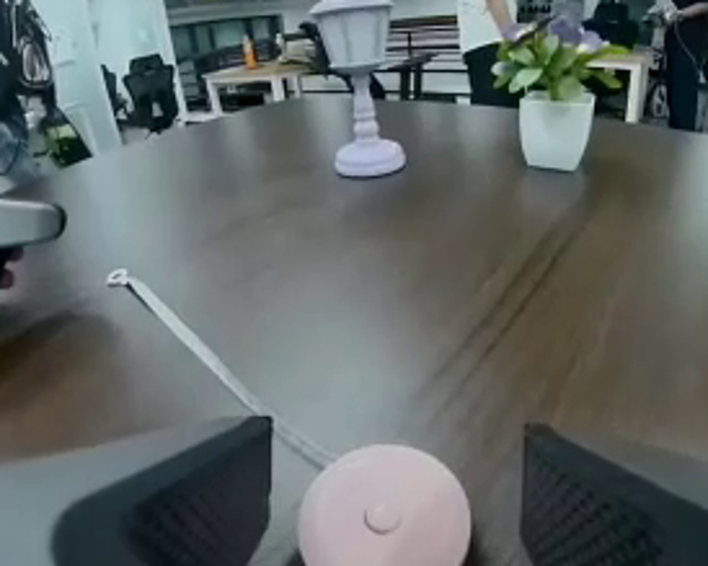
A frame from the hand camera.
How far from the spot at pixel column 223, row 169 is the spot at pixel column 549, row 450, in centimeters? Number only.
49.5
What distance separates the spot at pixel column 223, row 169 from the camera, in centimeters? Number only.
48.3
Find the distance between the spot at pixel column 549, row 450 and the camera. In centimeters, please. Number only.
7.5
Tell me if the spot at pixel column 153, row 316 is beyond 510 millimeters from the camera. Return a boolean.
False
